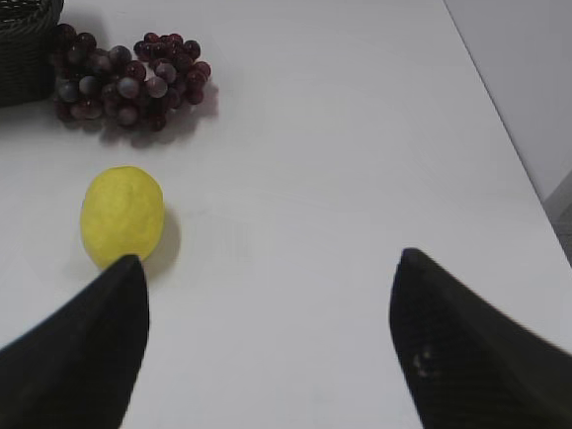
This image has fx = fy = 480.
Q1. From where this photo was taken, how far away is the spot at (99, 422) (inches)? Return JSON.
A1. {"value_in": 3.6}

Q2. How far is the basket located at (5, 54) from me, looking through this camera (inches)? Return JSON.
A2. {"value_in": 15.3}

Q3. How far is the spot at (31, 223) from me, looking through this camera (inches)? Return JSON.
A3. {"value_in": 15.0}

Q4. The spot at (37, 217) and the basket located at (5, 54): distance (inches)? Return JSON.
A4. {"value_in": 5.4}

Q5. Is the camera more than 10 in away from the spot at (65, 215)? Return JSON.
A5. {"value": true}

